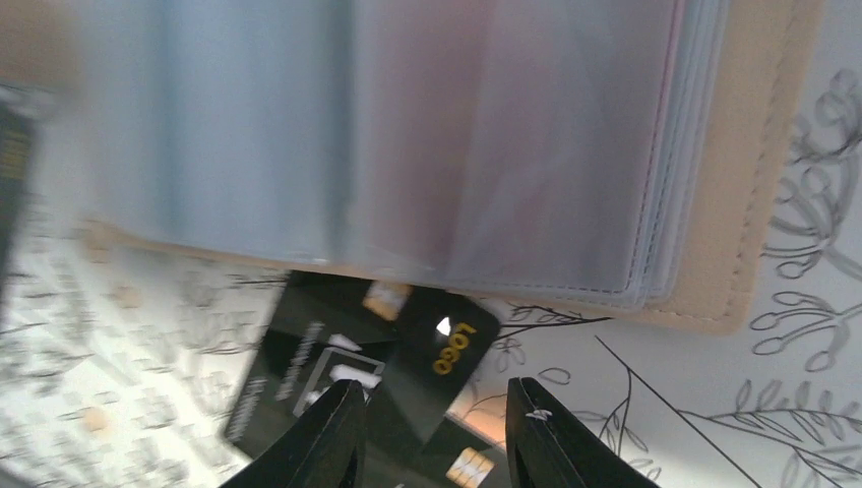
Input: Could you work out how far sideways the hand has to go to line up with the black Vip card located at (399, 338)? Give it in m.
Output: It comes to 0.011 meters to the left.
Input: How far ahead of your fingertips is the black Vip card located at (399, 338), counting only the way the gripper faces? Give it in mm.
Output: That'd be 18 millimeters.
